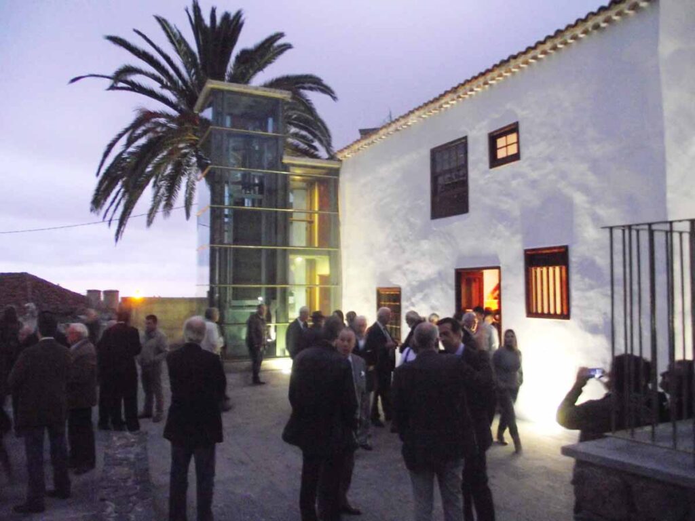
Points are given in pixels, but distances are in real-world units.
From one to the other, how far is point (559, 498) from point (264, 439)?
395 cm

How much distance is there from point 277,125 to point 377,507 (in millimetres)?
11004

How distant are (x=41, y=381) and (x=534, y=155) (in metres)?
7.42

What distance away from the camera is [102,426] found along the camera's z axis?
26.8 feet

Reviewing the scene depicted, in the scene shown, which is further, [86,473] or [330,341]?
[86,473]

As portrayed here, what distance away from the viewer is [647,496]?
117 inches

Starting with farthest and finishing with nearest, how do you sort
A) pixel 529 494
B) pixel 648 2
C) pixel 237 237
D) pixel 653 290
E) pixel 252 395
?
pixel 237 237 → pixel 252 395 → pixel 648 2 → pixel 529 494 → pixel 653 290

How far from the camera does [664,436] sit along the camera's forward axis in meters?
3.62

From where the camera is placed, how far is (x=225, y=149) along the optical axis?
13.5 metres

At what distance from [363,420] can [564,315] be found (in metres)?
3.41

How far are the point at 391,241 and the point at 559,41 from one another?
5612 mm

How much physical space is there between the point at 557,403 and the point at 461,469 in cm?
491

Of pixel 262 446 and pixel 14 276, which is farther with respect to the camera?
pixel 14 276

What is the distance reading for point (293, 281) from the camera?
14523 mm

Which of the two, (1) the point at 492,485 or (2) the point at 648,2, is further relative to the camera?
(2) the point at 648,2

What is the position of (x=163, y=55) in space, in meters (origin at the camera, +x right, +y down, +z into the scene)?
(-5.11, -5.70, 15.17)

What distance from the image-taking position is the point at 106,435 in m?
7.87

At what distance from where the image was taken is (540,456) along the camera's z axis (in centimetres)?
676

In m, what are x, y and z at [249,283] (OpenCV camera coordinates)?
(-2.46, 0.59, 13.66)

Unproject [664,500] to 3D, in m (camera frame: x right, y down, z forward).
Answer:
(1.69, 1.28, 2.90)

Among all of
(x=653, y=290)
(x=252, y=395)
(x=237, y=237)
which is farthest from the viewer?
(x=237, y=237)

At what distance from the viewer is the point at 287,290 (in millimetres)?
14055

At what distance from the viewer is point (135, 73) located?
1463cm
